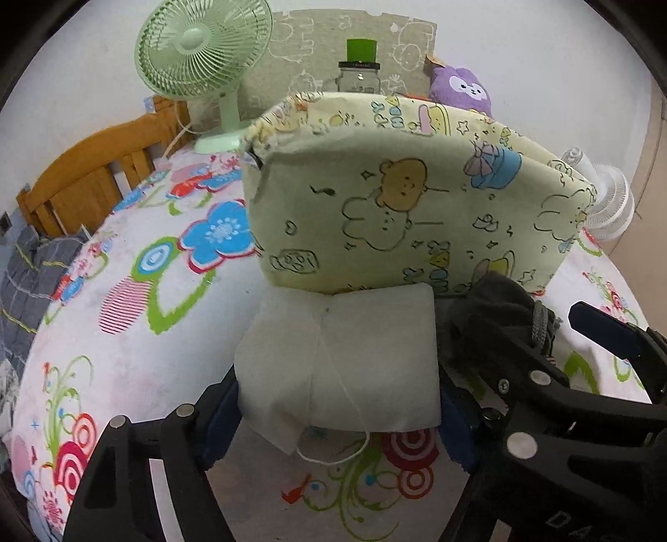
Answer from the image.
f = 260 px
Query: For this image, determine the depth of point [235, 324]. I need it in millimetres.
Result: About 141mm.
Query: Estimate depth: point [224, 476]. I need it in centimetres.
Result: About 9cm.
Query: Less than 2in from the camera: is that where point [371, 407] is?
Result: No.
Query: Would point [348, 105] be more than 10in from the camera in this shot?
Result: No.
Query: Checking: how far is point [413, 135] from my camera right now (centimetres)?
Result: About 7cm.
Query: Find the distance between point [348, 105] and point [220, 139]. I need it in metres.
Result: About 0.29m.
